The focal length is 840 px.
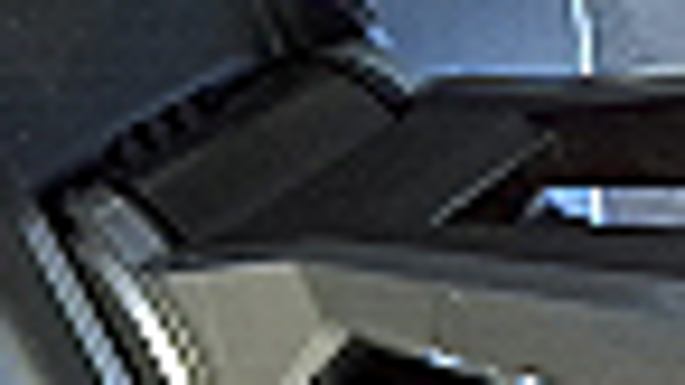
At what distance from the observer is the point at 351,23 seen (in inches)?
19.57

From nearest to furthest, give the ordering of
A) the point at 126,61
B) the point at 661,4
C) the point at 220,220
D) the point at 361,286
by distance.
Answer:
the point at 361,286 < the point at 220,220 < the point at 126,61 < the point at 661,4

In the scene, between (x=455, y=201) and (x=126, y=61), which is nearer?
(x=455, y=201)

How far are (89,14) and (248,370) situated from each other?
0.791ft

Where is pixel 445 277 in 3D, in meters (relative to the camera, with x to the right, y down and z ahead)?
(0.023, 0.020, 0.210)

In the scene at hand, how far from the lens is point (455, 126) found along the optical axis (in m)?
0.331

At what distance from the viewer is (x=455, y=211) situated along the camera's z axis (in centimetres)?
27.9

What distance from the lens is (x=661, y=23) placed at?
1.125 metres

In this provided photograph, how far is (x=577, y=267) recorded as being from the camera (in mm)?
191

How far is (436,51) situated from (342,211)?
25.4cm

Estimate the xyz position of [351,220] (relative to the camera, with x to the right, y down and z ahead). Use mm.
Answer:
(2, 9, 291)

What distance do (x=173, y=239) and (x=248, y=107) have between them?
0.302ft

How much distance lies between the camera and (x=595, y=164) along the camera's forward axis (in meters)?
0.293

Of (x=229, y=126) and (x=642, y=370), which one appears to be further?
(x=229, y=126)

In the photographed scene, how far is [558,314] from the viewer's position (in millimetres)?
185

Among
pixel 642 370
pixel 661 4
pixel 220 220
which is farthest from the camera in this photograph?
pixel 661 4

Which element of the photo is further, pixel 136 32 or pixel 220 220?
pixel 136 32

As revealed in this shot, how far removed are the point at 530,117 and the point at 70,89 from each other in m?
0.251

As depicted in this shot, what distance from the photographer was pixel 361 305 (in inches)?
9.58

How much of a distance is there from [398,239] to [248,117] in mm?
172

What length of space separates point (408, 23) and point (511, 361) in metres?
0.352

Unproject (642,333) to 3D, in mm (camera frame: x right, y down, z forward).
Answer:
(55, 26, 171)

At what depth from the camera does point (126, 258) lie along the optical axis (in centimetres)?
33.9
